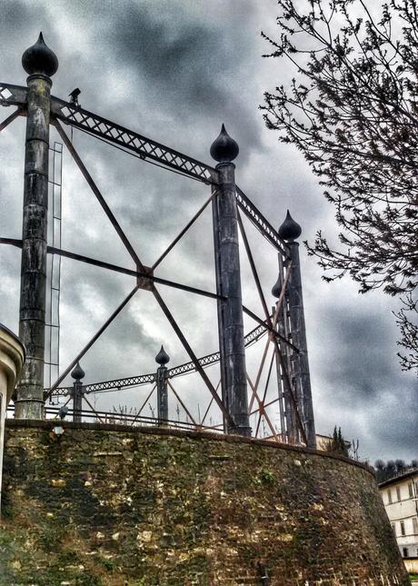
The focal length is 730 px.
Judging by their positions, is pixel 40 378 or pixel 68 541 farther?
pixel 40 378

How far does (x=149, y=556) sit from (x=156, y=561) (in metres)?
0.15

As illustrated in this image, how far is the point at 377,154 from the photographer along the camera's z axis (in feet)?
21.7

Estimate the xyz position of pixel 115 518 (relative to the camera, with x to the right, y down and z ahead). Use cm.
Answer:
(-141, 340, 1104)

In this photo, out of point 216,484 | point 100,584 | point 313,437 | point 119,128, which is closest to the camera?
point 100,584

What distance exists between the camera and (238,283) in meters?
17.6

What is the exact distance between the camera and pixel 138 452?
11820 millimetres

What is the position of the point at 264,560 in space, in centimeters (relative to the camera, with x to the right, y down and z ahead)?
(95, 452, 1238)

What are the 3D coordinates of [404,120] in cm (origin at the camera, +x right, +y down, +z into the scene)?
(172, -151, 640)

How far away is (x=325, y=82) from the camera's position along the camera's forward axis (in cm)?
652

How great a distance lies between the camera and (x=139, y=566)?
10820 millimetres

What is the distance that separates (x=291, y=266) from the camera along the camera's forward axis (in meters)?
21.7

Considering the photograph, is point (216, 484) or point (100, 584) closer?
point (100, 584)

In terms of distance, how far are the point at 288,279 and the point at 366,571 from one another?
9.19 m

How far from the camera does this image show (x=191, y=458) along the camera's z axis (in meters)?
12.5

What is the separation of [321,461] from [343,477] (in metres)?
0.96

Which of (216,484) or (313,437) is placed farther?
(313,437)

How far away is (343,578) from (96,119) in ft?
34.6

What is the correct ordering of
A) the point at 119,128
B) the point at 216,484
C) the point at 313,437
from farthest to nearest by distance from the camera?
the point at 313,437 → the point at 119,128 → the point at 216,484

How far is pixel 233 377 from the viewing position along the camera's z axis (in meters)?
17.1

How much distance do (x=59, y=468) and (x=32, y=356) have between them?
2.60 m

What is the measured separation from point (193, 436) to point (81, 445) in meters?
2.22

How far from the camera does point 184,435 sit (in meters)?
12.6
